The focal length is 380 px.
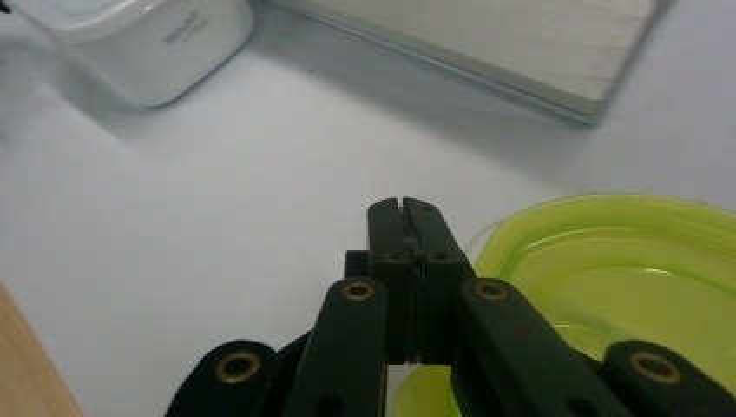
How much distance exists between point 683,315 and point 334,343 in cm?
12.4

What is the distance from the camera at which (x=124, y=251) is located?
0.636 feet

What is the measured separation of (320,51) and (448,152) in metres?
0.117

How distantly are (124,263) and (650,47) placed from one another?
30.1cm

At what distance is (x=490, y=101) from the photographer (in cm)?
20.5

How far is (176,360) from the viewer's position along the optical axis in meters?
0.161

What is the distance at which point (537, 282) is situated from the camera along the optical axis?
0.473ft

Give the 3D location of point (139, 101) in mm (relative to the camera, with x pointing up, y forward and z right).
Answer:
(67, 235, -142)

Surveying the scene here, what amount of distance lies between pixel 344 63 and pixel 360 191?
9.7 cm

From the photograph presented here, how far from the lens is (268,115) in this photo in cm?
22.6

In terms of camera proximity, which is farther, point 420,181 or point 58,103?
point 58,103

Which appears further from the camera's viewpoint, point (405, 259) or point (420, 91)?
point (420, 91)

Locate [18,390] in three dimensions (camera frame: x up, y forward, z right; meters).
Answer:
(-0.080, 0.165, -0.153)

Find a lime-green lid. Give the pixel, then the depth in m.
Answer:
[625,261], 0.139 m

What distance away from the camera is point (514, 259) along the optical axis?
5.97 inches

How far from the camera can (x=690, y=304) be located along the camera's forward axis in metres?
0.121

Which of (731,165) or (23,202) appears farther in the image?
(23,202)

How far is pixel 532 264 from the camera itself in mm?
150
